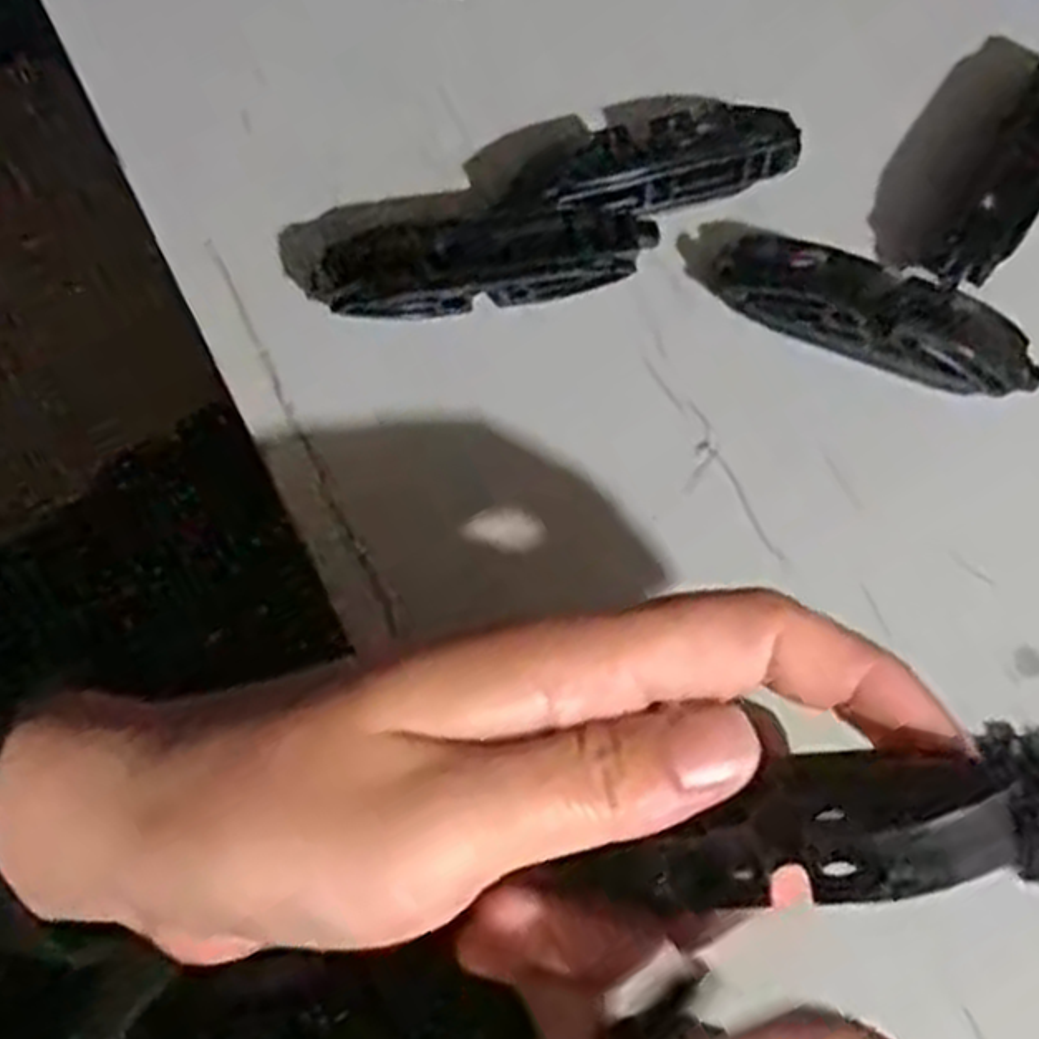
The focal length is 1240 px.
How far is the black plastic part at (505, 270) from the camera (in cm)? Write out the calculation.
Opposite edges: (313, 270), (653, 248)
True size ~ 8.2 cm
Size in pixels = sqrt((653 - 313)**2 + (270 - 248)**2) = 341 px
Distance from the camera = focal length * true size / size in pixels = 1240 * 8.2 / 341 = 29.8 cm
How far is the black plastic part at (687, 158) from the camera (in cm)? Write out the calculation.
Opposite edges: (541, 192), (801, 129)
True size ~ 6.7 cm
Size in pixels = sqrt((801 - 541)**2 + (192 - 129)**2) = 268 px
Distance from the camera = focal length * true size / size in pixels = 1240 * 6.7 / 268 = 31.0 cm
